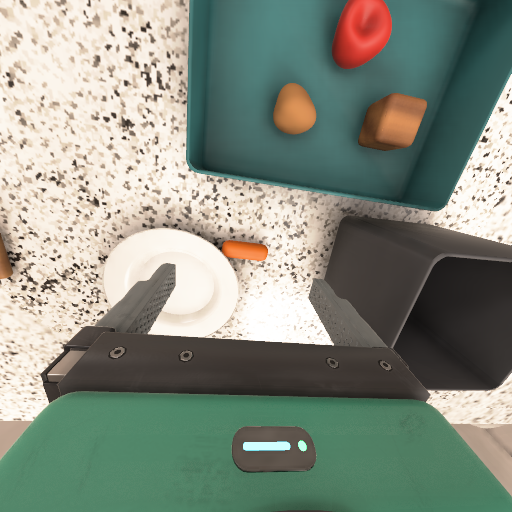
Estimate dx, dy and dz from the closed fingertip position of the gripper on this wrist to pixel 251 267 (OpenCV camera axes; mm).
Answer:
(2, -6, 100)

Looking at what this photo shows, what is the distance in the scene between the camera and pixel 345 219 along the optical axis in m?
0.23

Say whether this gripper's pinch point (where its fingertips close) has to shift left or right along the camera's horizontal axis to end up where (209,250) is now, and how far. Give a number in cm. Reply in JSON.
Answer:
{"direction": "left", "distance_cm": 4.5}

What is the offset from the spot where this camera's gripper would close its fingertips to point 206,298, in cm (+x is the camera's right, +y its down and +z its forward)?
(-5.9, 3.6, 10.6)

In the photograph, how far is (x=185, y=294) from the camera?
0.26 meters

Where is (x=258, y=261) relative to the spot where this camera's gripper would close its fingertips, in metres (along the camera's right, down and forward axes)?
(0.011, -0.014, 0.097)

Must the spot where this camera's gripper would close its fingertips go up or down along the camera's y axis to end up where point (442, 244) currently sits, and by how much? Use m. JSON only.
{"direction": "up", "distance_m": 0.030}

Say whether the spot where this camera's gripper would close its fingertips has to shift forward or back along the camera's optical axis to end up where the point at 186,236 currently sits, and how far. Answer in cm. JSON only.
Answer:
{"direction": "forward", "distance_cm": 5.5}

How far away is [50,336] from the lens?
0.916 ft

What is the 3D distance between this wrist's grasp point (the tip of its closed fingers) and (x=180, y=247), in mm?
105

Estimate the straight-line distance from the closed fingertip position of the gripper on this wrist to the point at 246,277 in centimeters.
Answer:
10.5

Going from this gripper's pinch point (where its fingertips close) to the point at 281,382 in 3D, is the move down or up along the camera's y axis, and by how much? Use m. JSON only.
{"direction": "down", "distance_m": 0.017}

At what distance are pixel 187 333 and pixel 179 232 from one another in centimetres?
14.3

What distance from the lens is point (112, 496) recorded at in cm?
3.5

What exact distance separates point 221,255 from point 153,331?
0.474ft

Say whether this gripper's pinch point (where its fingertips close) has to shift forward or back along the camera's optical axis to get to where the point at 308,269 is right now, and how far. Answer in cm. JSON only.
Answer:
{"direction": "forward", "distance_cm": 10.7}

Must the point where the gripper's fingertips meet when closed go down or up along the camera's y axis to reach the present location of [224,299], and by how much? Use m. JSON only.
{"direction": "down", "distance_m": 0.035}

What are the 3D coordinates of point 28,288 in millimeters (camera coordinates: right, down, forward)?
(-287, 41, 250)

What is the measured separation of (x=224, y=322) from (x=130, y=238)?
0.15m

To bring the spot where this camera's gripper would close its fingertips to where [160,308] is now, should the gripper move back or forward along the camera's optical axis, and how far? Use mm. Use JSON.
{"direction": "back", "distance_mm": 36}
